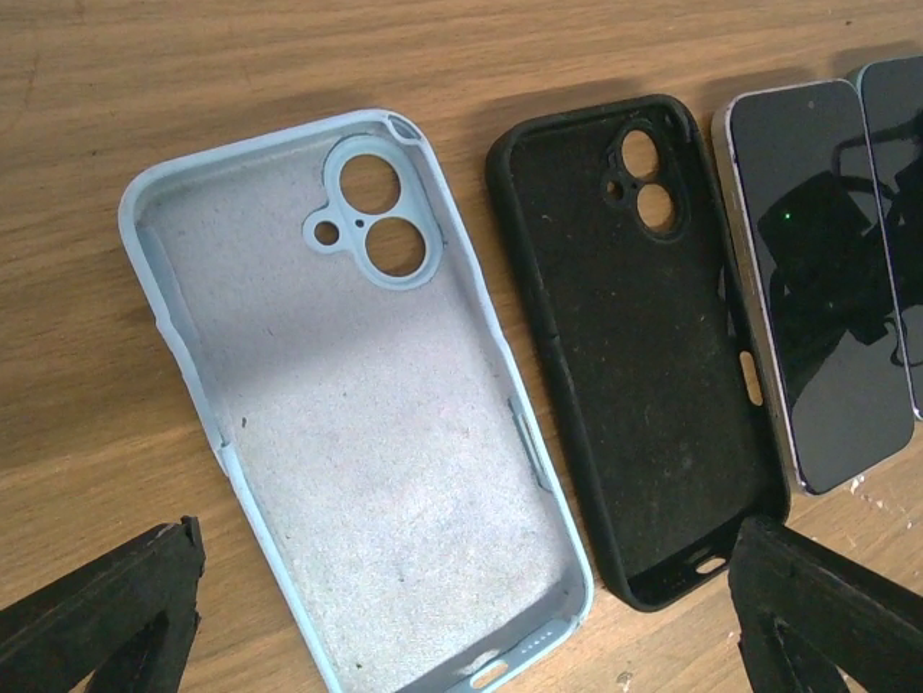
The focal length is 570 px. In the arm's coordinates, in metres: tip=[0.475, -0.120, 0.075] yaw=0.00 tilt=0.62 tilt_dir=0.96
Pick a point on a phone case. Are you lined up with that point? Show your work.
Phone case: at (356, 390)
Where the gripper would land, going straight down: (381, 495)
Offset right in the picture ≈ -0.006 m
Offset up in the picture ≈ 0.028 m
Picture right, in the arm's axes = (cos(yaw), sin(yaw)) = (cos(0.00), sin(0.00)) = (1.000, 0.000)
Picture up, in the arm's axes = (-sin(yaw), cos(yaw)) = (0.000, 1.000)
Move = offset right × picture right + offset up × picture up = -0.006 × (1.000, 0.000) + 0.028 × (0.000, 1.000) = (-0.006, 0.028) m
New position = tip + move = (0.475, -0.120) + (-0.006, 0.028) = (0.469, -0.092) m
Length of the move = √((-0.006)² + 0.028²) = 0.029 m
Lined up (within 0.02 m)? 0.029 ≥ 0.02, so no
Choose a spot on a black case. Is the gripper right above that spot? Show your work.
Black case: at (639, 332)
Where the gripper would land, going straight down: (381, 495)
Offset right in the picture ≈ 0.083 m
Offset up in the picture ≈ 0.045 m
Picture right, in the arm's axes = (cos(yaw), sin(yaw)) = (cos(0.00), sin(0.00)) = (1.000, 0.000)
Picture up, in the arm's axes = (-sin(yaw), cos(yaw)) = (0.000, 1.000)
Move = offset right × picture right + offset up × picture up = 0.083 × (1.000, 0.000) + 0.045 × (0.000, 1.000) = (0.083, 0.045) m
New position = tip + move = (0.475, -0.120) + (0.083, 0.045) = (0.558, -0.075) m
Length of the move = √(0.083² + 0.045²) = 0.094 m
Lined up (within 0.02 m)? 0.094 ≥ 0.02, so no
